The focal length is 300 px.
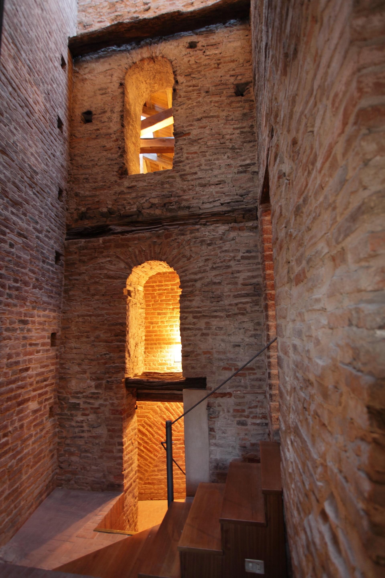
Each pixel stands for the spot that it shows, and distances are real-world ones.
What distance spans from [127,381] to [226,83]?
16.0ft

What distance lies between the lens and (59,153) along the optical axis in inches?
191

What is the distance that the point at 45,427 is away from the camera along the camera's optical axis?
13.8 feet

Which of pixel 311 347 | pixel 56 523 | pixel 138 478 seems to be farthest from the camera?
pixel 138 478

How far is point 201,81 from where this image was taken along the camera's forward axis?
4863 millimetres

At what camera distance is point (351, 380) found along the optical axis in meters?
0.90

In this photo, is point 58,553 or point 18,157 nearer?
point 58,553

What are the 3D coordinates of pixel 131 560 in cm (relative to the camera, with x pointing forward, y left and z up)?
(302, 61, -272)

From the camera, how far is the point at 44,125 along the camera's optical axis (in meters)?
4.43

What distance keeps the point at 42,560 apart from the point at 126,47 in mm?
7357

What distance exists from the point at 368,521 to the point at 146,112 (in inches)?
399

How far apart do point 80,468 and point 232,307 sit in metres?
3.19

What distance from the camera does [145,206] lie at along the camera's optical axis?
4773 mm

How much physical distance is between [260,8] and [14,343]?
4647mm

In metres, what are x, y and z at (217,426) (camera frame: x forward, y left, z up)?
(4.00, -0.33, -1.83)

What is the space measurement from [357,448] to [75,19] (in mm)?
7587

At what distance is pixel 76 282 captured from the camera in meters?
4.79

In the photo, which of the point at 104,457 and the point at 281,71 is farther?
the point at 104,457

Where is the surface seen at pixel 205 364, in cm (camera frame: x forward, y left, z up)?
(416, -18, -105)

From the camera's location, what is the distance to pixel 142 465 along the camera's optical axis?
6.48 m

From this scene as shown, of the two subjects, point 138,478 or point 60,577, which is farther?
point 138,478

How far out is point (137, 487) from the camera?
15.5 feet

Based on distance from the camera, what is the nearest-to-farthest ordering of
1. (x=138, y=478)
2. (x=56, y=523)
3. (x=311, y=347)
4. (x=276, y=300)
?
1. (x=311, y=347)
2. (x=276, y=300)
3. (x=56, y=523)
4. (x=138, y=478)
